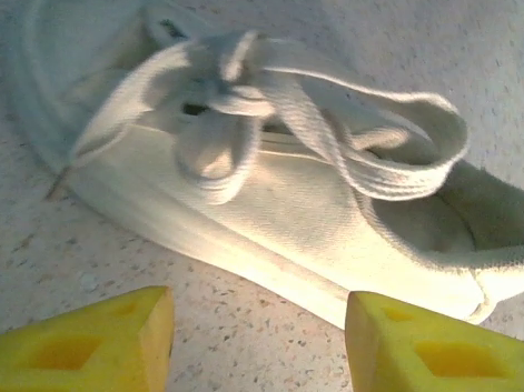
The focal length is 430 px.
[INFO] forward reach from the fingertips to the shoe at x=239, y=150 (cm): 6
